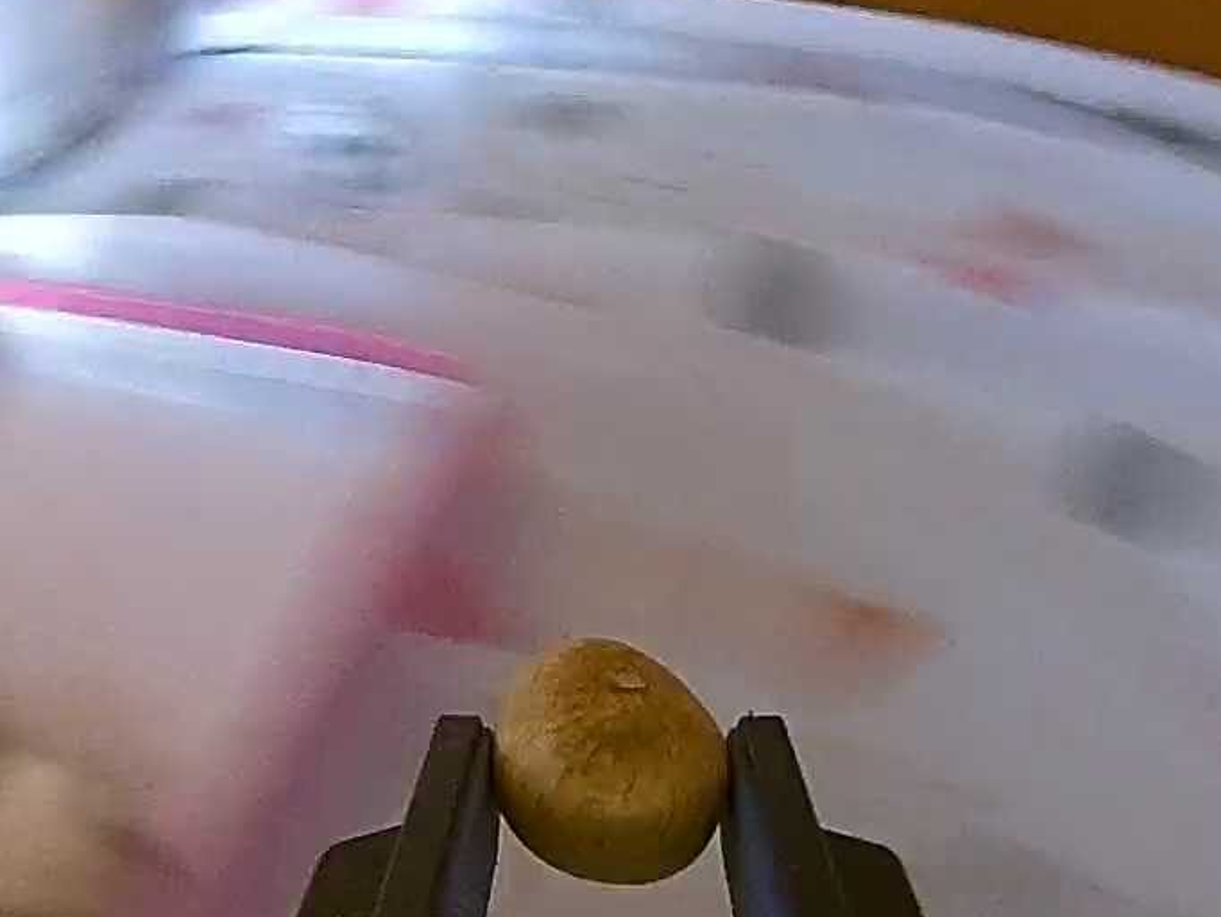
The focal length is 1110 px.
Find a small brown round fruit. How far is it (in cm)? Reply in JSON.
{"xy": [609, 785], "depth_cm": 10.7}
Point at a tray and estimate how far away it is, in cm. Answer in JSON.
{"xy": [199, 330], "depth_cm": 26.0}
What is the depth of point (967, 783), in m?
0.19
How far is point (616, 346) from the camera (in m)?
0.28
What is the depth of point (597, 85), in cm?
38.2
